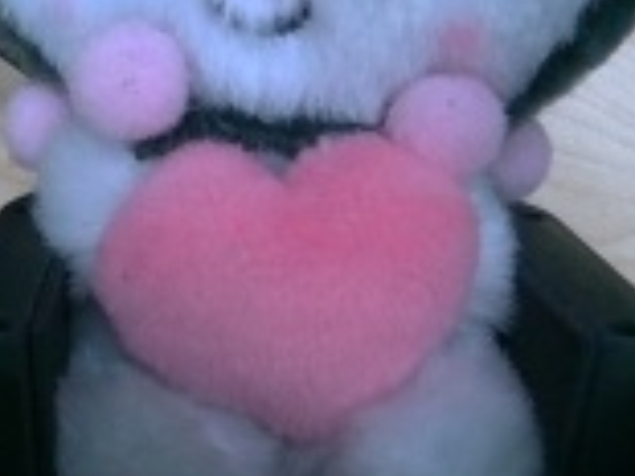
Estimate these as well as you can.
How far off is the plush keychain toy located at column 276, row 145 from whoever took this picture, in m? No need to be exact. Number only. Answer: 0.08
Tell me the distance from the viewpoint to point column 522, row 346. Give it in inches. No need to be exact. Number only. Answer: 3
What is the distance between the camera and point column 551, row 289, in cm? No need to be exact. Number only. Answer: 9
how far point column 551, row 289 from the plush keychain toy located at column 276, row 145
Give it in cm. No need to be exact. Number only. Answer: 3
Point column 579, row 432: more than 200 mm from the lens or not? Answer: No
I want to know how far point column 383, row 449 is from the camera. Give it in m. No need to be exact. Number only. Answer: 0.08
